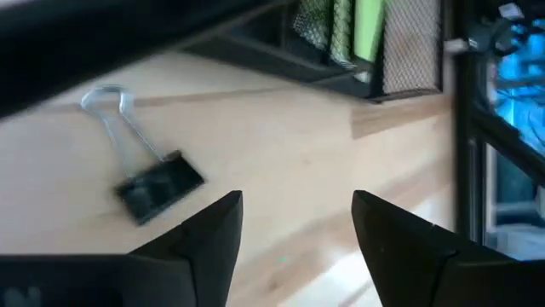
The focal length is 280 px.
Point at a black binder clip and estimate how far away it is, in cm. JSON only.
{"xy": [154, 188], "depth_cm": 11.7}
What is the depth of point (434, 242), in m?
0.06
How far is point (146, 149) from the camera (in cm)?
12.1
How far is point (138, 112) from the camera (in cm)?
11.8
